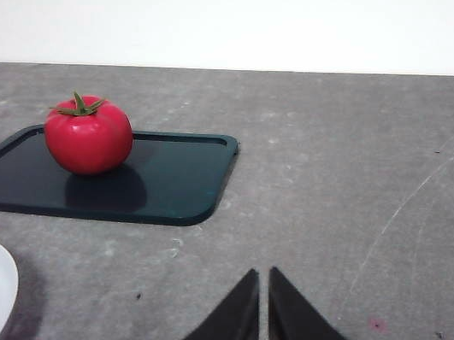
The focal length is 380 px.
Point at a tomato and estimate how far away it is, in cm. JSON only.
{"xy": [88, 134], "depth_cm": 35.5}
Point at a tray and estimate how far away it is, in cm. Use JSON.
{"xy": [170, 181], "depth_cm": 38.1}
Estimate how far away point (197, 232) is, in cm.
32.1
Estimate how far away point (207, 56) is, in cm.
69.6
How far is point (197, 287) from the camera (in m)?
0.271
